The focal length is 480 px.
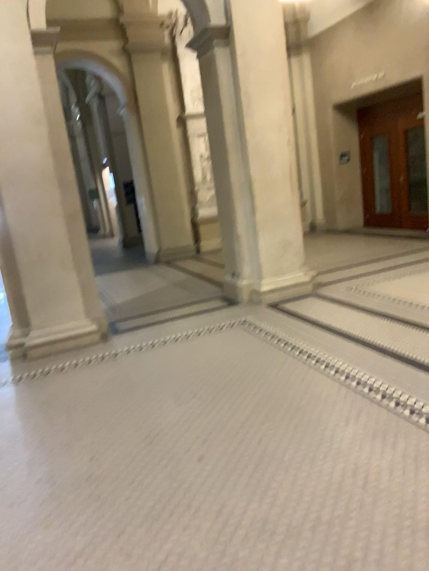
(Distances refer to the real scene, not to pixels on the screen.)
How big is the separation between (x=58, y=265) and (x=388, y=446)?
11.6ft

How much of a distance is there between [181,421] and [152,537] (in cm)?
103

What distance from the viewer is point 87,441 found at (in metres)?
3.03

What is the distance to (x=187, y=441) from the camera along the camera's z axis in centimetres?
286

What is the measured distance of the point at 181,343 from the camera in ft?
15.3

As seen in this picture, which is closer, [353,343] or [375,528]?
[375,528]

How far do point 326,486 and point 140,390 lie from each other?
179 cm

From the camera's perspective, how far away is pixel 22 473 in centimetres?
280

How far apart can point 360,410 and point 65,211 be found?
3.40 m

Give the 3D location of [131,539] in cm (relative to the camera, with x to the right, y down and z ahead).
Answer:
(-36, 116, 212)

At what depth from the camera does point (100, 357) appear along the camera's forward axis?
4.55 metres

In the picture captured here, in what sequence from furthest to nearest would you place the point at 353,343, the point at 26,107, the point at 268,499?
the point at 26,107, the point at 353,343, the point at 268,499

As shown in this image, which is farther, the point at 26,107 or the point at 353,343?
the point at 26,107

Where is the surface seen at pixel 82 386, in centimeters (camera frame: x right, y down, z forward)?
(-108, 89, 395)

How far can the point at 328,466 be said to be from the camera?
2461 mm

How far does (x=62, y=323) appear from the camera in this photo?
486 centimetres

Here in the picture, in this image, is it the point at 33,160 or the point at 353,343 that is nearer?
the point at 353,343

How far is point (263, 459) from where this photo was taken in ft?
8.47

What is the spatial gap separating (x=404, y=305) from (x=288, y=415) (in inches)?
96.7

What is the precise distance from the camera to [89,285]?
496cm

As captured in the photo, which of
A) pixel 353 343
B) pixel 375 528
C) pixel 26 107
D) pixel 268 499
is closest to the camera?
pixel 375 528

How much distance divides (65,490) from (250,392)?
1.40 meters

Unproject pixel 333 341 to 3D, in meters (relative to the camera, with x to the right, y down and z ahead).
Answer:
(1.06, 0.55, 4.22)
